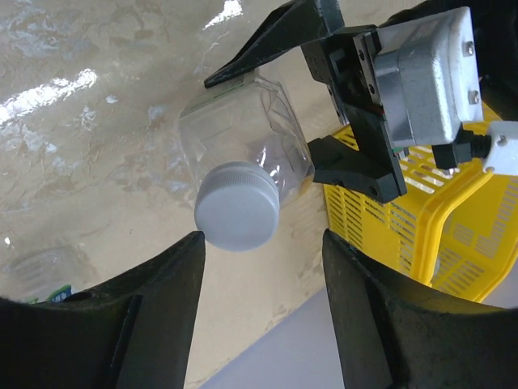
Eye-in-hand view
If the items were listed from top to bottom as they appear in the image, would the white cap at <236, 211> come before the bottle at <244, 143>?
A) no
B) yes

A) no

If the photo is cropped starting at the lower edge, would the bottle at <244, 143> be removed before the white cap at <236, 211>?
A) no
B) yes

A) no

